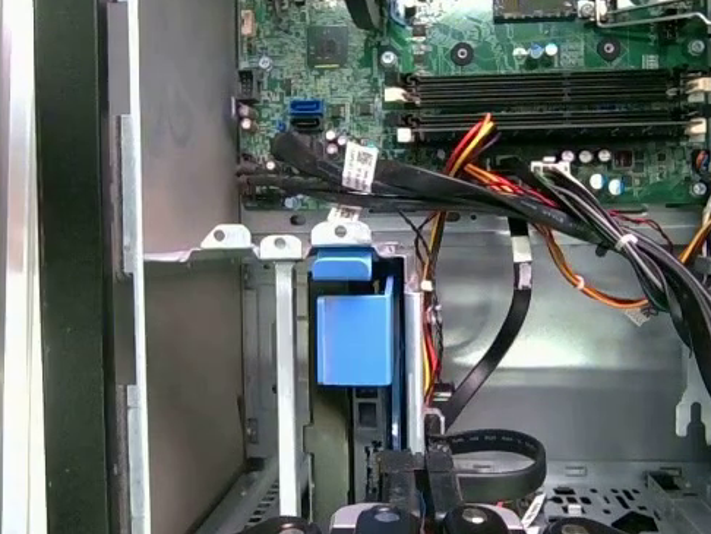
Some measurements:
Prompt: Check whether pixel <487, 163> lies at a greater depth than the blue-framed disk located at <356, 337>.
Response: yep

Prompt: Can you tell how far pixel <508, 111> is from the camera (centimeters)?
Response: 28.9 centimeters

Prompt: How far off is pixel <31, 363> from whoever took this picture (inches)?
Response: 14.0 inches

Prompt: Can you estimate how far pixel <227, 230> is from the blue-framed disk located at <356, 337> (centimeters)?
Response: 4.9 centimeters

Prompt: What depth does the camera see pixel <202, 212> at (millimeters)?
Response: 269 millimeters

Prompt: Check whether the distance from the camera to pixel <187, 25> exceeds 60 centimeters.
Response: nope

